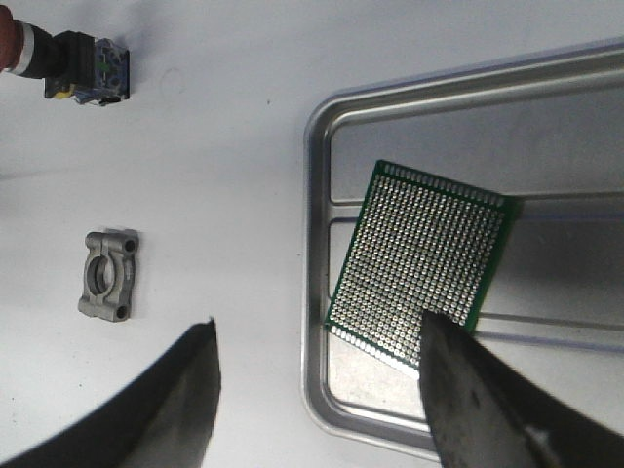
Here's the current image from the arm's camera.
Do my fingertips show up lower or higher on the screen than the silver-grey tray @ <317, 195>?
Lower.

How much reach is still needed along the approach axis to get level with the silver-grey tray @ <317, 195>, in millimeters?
116 millimeters.

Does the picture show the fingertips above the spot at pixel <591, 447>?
Yes.

